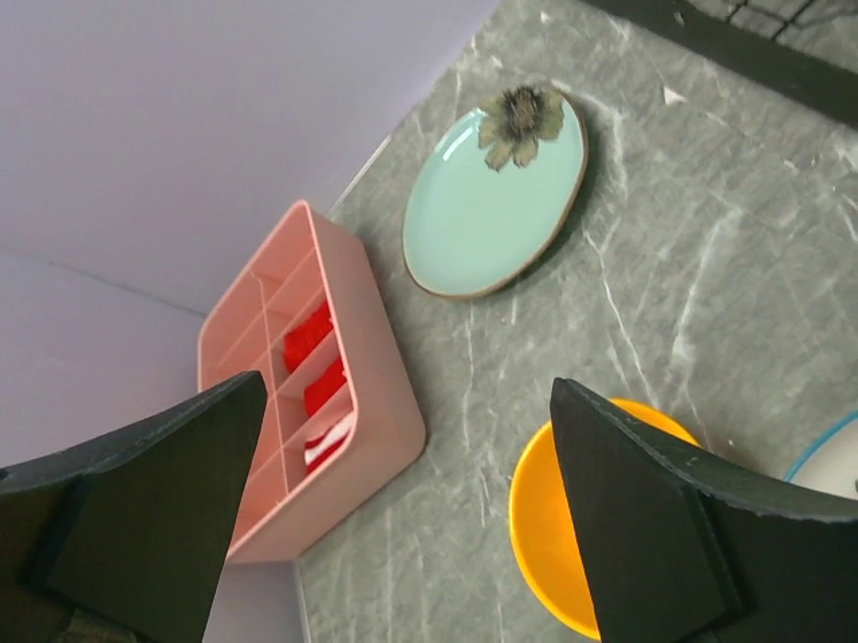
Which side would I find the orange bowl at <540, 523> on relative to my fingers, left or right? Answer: right
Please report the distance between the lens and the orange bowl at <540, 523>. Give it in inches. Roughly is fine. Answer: 11 inches
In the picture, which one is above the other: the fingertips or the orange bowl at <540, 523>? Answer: the fingertips
